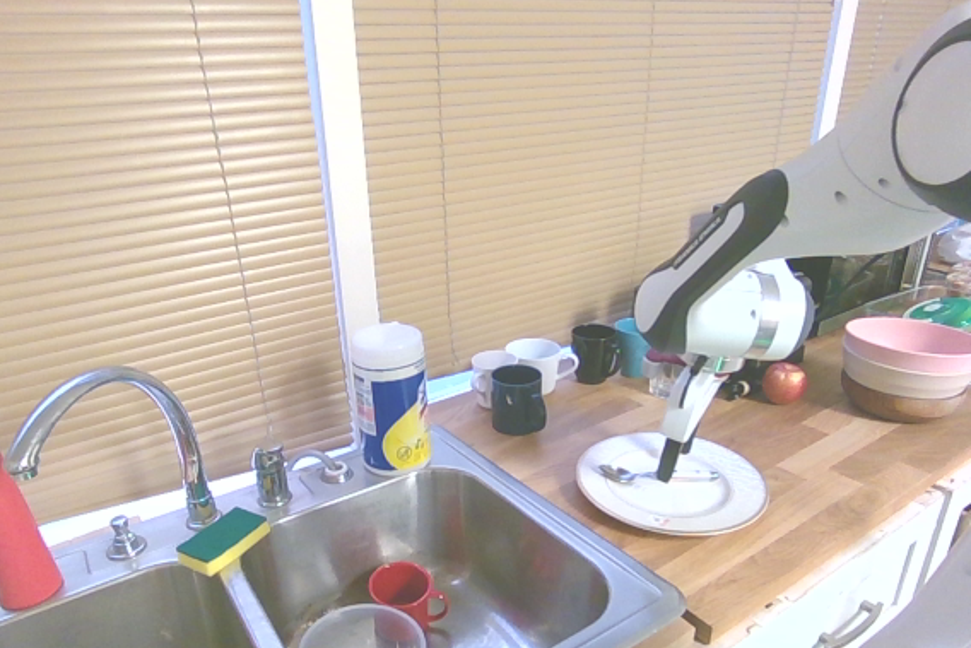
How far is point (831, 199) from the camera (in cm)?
51.8
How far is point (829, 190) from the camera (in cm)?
51.7
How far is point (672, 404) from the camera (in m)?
0.811
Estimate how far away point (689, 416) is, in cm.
80.3
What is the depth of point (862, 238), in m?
0.525
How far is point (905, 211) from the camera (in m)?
0.487
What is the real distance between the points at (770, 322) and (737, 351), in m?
0.044
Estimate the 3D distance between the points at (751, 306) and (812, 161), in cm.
19.0
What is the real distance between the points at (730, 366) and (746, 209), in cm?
29.8
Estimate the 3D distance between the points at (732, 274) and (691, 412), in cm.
23.1
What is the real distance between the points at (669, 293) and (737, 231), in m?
0.115
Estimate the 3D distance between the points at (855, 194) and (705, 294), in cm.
17.1
